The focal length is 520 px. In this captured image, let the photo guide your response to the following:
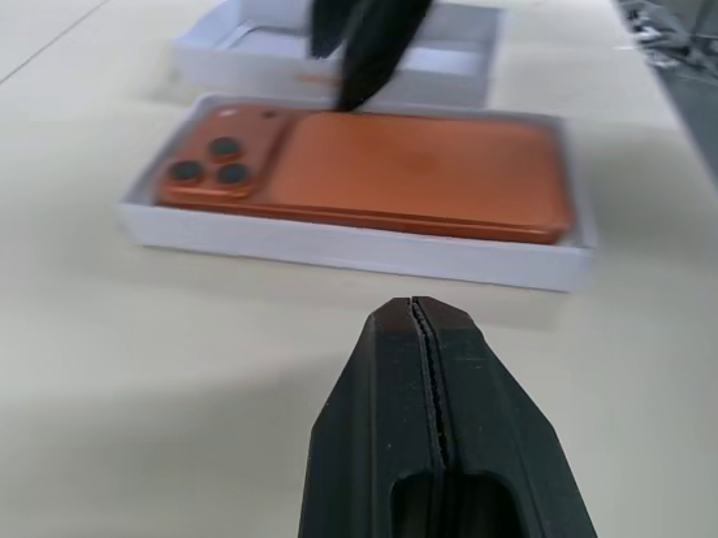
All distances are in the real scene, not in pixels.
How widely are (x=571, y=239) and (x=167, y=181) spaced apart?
0.491 feet

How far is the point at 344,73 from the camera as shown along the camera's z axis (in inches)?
8.68

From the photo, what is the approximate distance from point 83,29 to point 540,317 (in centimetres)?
36.5

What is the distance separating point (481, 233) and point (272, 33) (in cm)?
24.0

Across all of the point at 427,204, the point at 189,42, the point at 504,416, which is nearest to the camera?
the point at 504,416

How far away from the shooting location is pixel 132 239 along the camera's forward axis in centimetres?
20.8

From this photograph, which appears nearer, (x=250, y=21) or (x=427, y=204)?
(x=427, y=204)

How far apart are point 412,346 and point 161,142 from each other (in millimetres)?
224

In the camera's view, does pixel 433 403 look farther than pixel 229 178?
No

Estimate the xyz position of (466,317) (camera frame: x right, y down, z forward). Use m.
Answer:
(0.017, 0.008, 0.081)

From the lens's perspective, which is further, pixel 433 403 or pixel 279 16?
pixel 279 16

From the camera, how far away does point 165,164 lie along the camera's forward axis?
8.07 inches

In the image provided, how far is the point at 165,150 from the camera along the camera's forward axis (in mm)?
215

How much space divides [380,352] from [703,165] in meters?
0.240

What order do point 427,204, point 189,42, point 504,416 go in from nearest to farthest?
point 504,416 < point 427,204 < point 189,42

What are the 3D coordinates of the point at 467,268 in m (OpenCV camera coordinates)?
(0.038, 0.000, 0.180)

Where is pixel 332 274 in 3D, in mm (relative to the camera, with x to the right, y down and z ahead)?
(-10, 2, 192)

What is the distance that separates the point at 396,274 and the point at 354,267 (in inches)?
0.61

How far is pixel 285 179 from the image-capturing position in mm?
193

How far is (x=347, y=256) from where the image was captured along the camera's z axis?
18.5cm

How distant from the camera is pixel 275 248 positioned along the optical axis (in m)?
0.188

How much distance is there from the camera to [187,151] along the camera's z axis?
0.685 ft

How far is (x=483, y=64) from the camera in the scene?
11.79 inches
